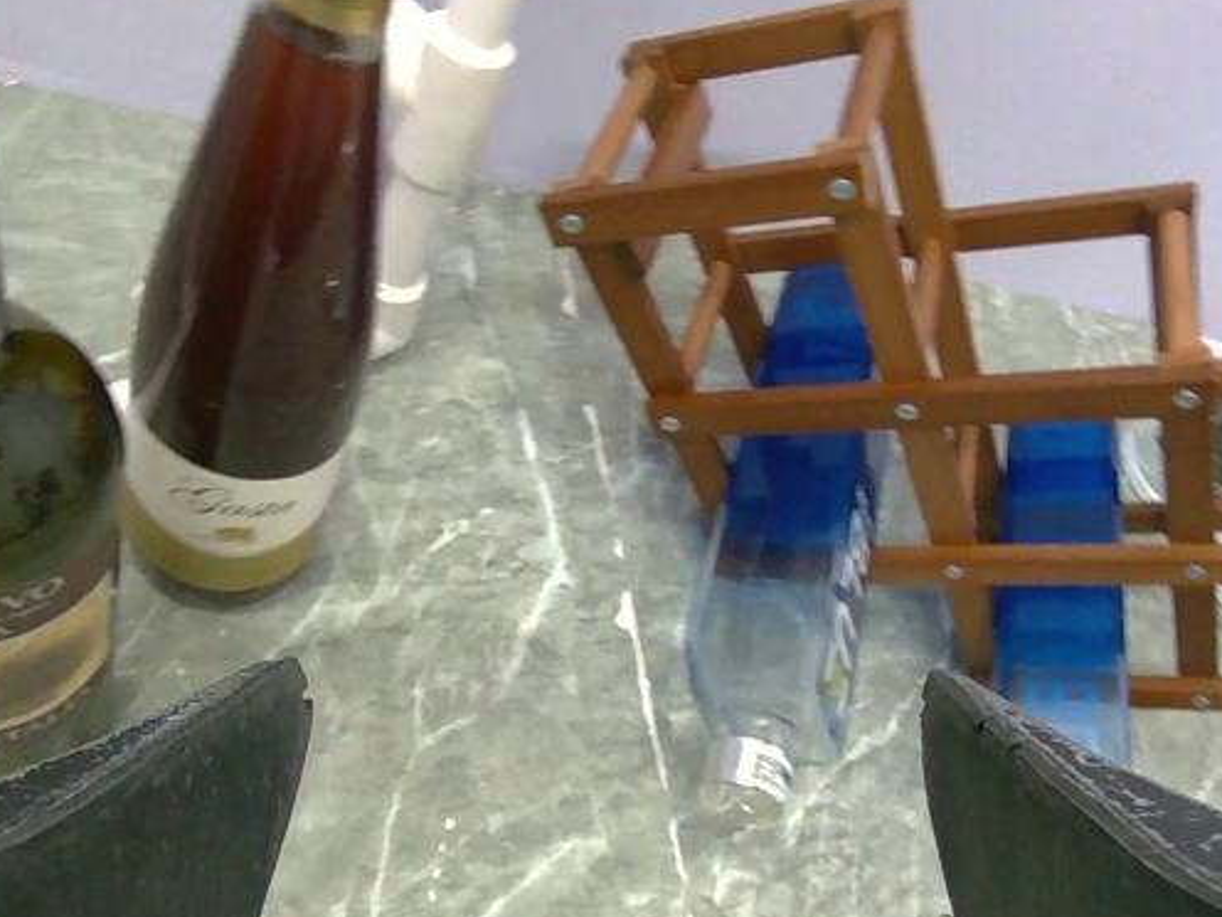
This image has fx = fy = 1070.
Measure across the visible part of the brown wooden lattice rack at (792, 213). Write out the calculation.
Physical span ≈ 20.8 cm
Edge pixels: (915, 583), (1177, 186)
Apparent span = √((1177 − 915)² + (583 − 186)²) = 476 px
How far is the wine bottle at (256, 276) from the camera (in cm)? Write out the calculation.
Physical span ≈ 6.3 cm
Edge pixels: (151, 265), (373, 289)
Apparent span = √((373 − 151)² + (289 − 265)²) = 223 px
Distance = focal length × physical span / apparent span = 1070 × 6.3 / 223 = 30.2 cm
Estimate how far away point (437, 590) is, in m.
0.482
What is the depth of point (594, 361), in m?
0.593
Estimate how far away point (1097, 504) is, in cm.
55.4
